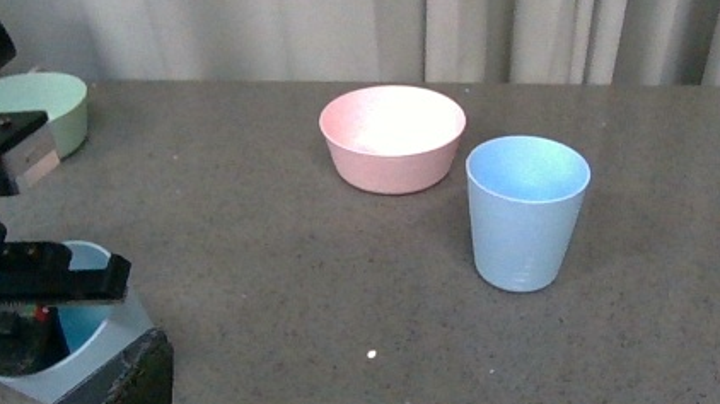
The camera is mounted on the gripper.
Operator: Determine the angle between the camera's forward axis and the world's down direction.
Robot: About 56°.
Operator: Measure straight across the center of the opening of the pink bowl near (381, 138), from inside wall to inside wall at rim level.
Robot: About 11.4 centimetres.
